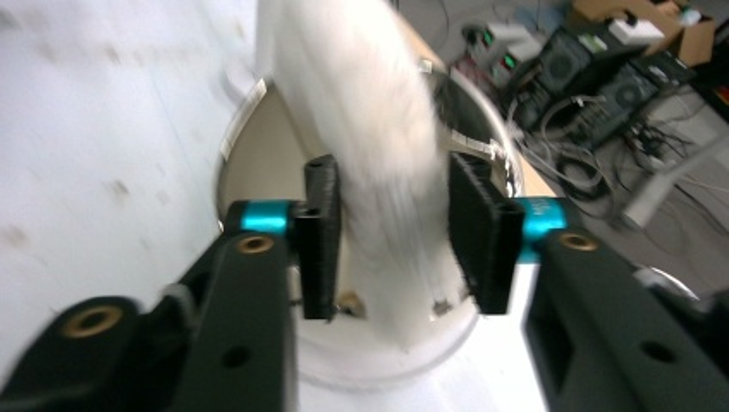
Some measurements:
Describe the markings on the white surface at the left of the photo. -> Faint brownish smudges
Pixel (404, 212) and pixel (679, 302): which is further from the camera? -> pixel (404, 212)
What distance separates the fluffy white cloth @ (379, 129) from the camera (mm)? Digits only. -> 106
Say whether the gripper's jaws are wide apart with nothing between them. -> No, there is a white item between the jaws.
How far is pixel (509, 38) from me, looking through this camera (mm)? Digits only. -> 1540
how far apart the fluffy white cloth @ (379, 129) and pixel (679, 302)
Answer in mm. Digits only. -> 76
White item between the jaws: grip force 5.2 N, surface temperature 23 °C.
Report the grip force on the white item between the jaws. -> 5.2 N
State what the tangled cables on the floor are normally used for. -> Carrying power or signals
